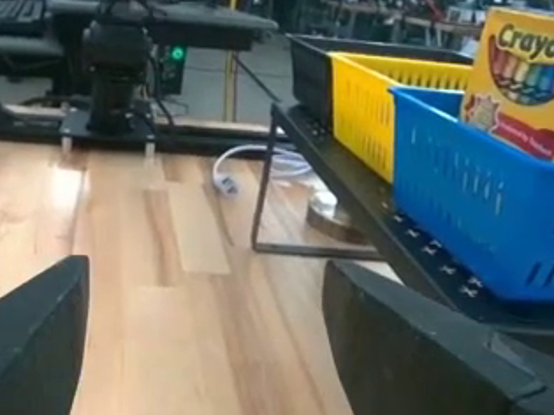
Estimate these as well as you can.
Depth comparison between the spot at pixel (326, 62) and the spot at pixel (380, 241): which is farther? the spot at pixel (326, 62)
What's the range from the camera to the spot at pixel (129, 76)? 27.6 in
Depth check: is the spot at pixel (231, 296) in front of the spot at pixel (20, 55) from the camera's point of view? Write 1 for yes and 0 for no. 1
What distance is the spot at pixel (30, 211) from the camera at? 20.0 in
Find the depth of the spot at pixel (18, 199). 20.7 in
